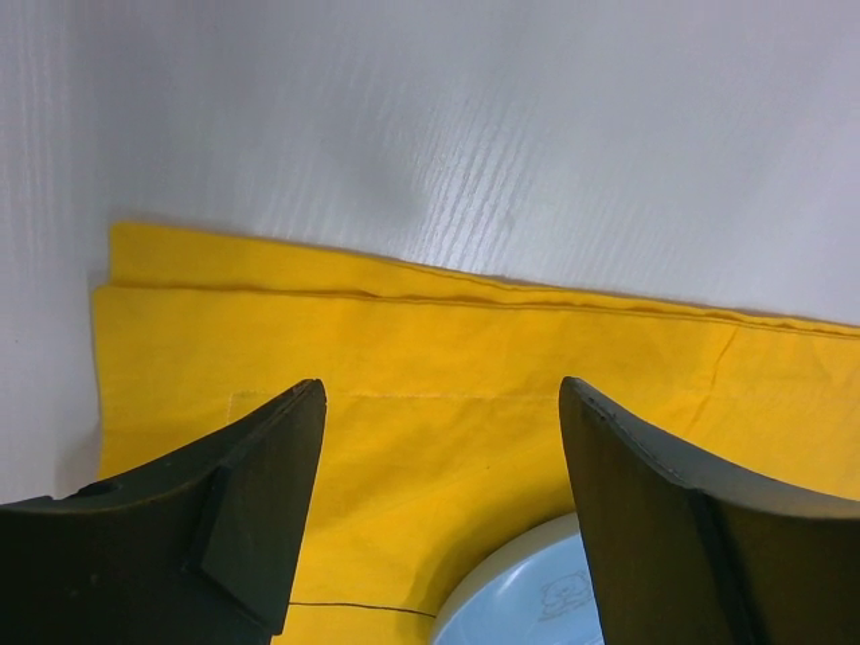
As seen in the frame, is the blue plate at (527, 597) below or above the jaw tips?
below
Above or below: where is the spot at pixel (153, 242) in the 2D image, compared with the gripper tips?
above
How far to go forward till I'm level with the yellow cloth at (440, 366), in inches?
1.9 in
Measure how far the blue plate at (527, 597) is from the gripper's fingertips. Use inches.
9.6 in
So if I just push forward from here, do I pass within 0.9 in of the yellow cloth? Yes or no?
no
